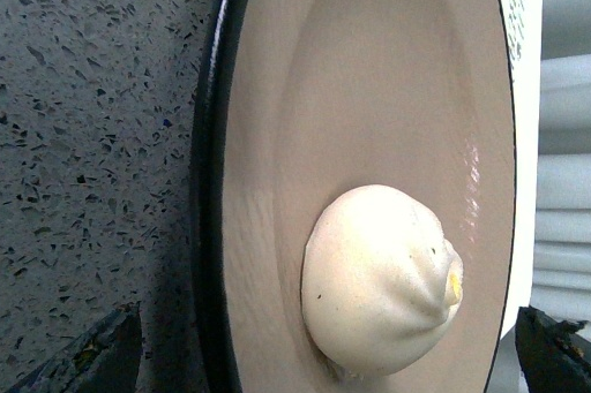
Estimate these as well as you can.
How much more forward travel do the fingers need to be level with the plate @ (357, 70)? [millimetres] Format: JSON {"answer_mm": 93}
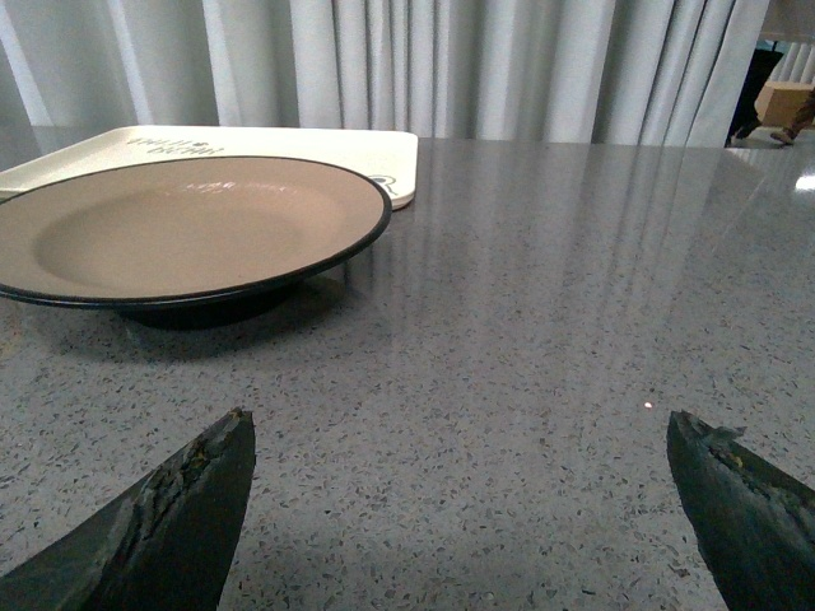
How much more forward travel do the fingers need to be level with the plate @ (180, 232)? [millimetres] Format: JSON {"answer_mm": 239}
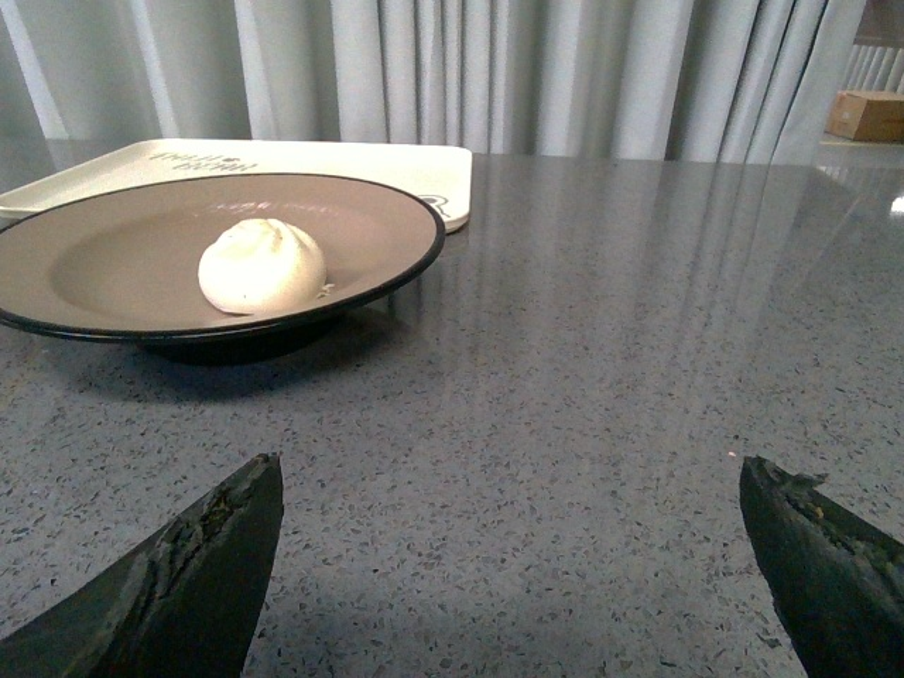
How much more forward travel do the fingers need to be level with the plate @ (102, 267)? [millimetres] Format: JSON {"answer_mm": 200}
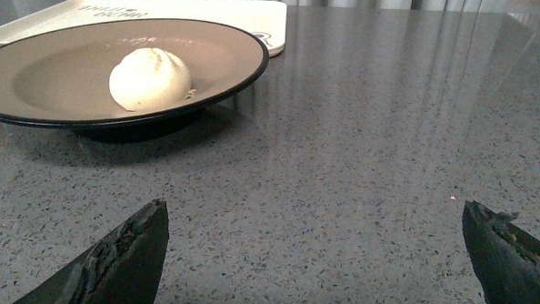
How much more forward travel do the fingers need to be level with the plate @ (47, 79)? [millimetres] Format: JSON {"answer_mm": 199}
